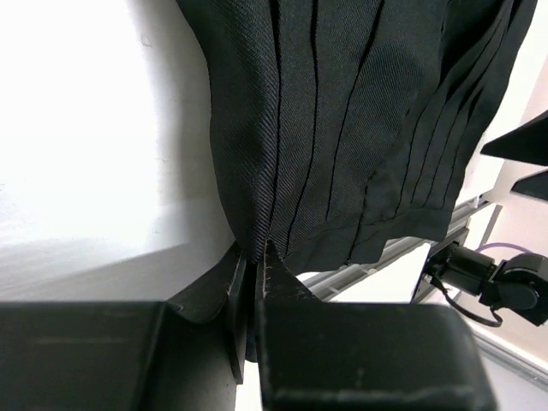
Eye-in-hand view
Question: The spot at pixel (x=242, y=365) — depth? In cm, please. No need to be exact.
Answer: It's about 11 cm away.

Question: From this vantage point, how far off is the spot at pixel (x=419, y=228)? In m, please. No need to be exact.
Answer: It's about 0.34 m away.

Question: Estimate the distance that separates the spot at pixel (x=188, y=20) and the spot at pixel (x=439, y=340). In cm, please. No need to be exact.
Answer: Straight line: 12 cm.

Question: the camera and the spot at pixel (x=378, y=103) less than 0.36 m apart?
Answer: yes

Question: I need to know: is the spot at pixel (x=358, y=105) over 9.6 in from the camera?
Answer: no

